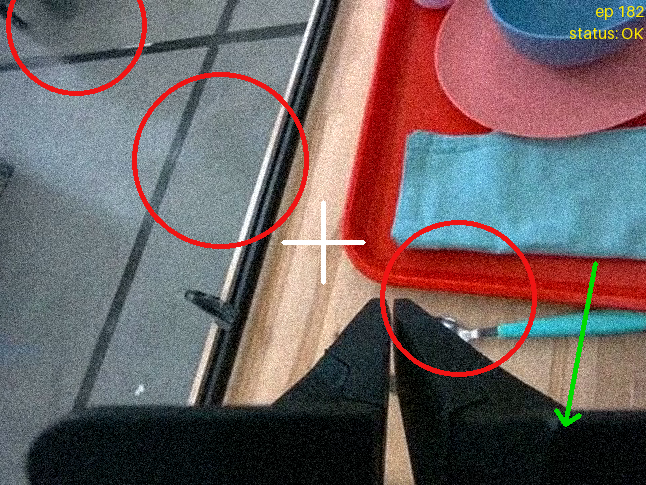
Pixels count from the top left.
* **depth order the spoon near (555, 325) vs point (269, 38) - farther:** Point (269, 38).
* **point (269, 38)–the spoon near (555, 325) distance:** 1.95 m.
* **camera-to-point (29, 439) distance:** 1.83 m.
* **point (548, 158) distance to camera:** 0.38 m.
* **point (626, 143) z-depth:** 0.35 m.
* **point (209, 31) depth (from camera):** 2.19 m.
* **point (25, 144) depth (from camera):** 2.63 m.
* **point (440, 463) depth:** 0.07 m.
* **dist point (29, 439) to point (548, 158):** 2.19 m.
